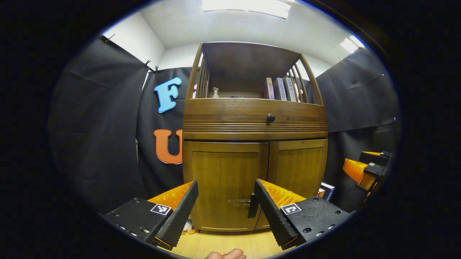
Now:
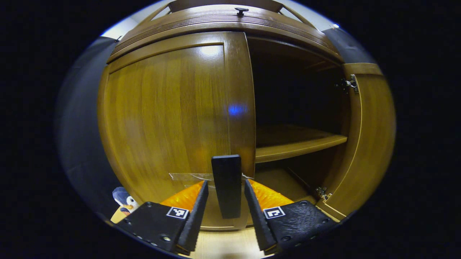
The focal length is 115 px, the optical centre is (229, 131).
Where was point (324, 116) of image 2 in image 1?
hidden
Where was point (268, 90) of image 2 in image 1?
hidden
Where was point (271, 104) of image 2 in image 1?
hidden
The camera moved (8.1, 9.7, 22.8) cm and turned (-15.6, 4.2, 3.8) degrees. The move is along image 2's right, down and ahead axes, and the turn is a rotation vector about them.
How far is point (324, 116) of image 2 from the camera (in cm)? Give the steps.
Match in image 1: hidden, so can't triangulate
Estimated depth ≈ 25.3 cm
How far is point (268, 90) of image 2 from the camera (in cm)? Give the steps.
Match in image 1: hidden, so can't triangulate
Estimated depth ≈ 36.1 cm
